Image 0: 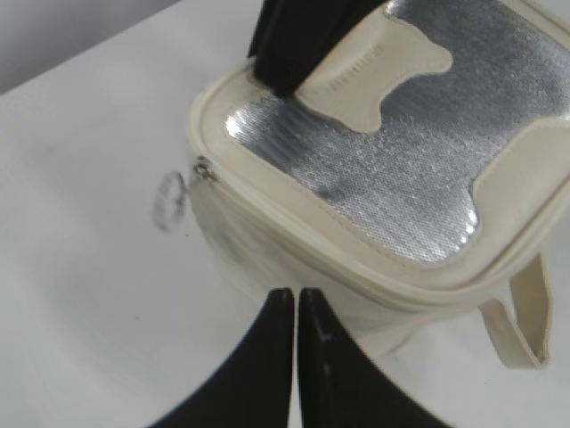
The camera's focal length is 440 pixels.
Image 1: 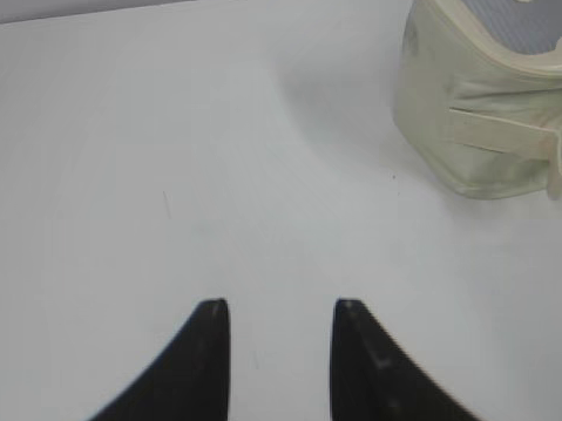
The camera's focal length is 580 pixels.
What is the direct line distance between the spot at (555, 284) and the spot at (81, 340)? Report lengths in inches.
13.3
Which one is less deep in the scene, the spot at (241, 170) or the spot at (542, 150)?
spot at (542, 150)
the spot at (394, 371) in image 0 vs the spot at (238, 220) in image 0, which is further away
spot at (394, 371) in image 0
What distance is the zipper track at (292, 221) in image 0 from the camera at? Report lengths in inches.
6.6
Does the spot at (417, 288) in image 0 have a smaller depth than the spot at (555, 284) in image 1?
yes
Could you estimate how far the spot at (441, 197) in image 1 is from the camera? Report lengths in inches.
19.0
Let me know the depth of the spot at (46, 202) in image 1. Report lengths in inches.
19.2
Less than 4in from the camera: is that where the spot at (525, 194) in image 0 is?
no
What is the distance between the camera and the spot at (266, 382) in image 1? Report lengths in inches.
15.0
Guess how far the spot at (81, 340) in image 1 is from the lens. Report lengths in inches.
15.9
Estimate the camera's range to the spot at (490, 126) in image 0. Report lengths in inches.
7.8
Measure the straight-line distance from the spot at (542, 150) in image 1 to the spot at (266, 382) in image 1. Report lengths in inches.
10.3
